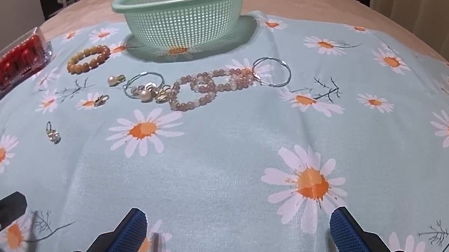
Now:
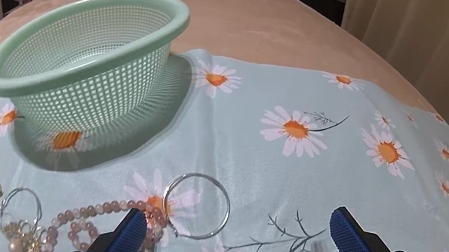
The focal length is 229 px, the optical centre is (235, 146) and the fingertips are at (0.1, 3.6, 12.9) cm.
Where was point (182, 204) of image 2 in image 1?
[263, 70]
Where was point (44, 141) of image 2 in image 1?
[161, 52]
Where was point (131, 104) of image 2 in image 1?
[221, 32]
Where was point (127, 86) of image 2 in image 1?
[218, 18]
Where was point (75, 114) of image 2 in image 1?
[183, 33]
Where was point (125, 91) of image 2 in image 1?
[216, 22]
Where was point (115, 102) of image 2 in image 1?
[213, 27]
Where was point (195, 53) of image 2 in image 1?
[254, 12]
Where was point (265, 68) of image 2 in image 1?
[303, 21]
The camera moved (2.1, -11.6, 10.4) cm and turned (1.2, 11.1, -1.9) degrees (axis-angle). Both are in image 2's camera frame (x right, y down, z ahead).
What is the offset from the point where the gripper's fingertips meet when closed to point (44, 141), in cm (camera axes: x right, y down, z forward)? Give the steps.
In image 1: (161, 52)
Lens distortion: too large to triangulate
Depth: about 14.6 cm
Right of the camera: about -16.5 cm
Down from the camera: about -0.4 cm
Offset = (right, down, depth) - fingertips = (-16.5, -0.4, 14.6) - (0.1, 3.6, 12.9) = (-16.6, -4.0, 1.7) cm
Is that point where the fingertips would close? no
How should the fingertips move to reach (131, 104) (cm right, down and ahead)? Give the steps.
In image 1: (221, 32)
Lens distortion: too large to triangulate
Depth: about 17.3 cm
Right of the camera: about -8.6 cm
Down from the camera: about -3.4 cm
Offset = (right, down, depth) - fingertips = (-8.6, -3.4, 17.3) - (0.1, 3.6, 12.9) = (-8.7, -7.0, 4.4) cm
Is that point where the fingertips would close? no
